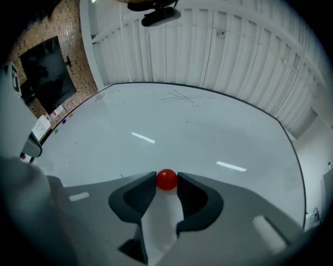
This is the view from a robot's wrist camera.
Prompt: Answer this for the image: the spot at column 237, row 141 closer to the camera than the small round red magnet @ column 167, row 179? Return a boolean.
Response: false

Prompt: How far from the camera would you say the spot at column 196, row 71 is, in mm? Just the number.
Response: 1162

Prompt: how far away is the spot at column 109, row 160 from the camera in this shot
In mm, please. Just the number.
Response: 115

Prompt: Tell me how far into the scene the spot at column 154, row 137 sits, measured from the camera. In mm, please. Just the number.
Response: 149

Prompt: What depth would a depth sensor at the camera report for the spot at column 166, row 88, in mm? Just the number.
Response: 336

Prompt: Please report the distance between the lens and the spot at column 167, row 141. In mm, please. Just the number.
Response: 143

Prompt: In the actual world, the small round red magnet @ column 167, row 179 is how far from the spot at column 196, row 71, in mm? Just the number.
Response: 1660

